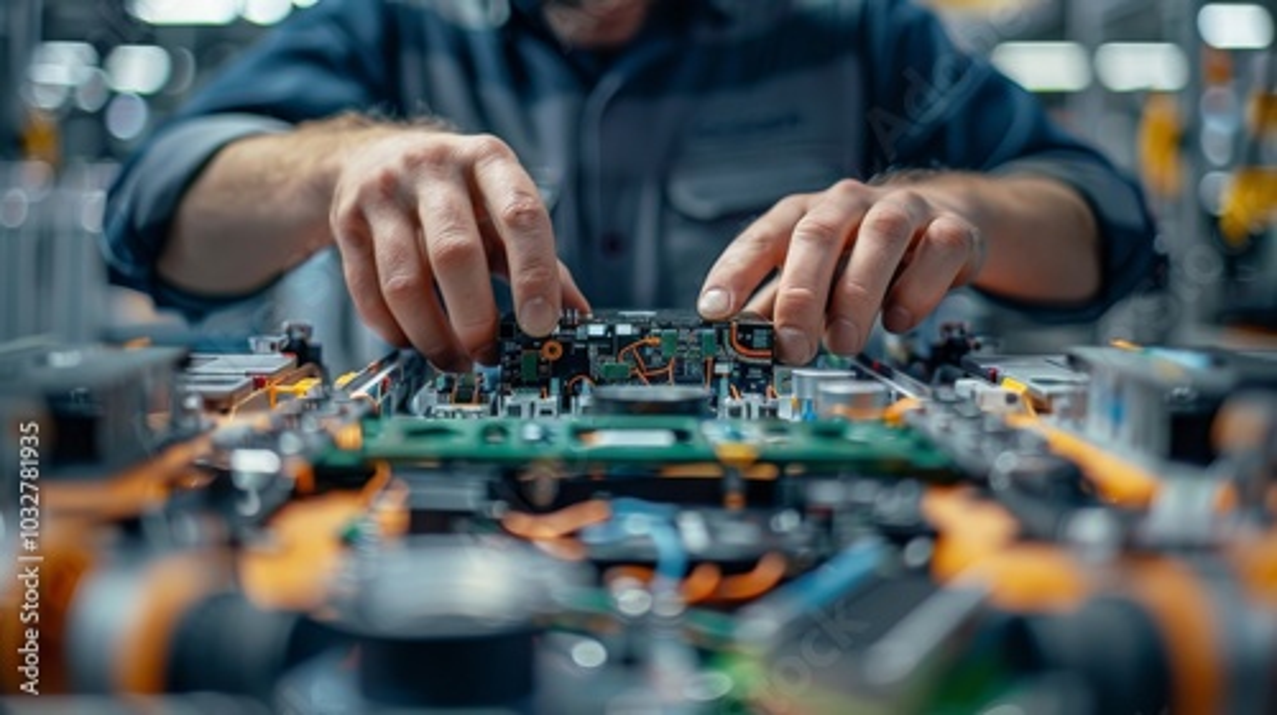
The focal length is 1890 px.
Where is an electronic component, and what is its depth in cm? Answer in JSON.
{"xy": [637, 356], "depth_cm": 94.0}
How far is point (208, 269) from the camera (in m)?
1.244
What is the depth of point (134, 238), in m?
1.263
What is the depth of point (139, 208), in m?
1.261
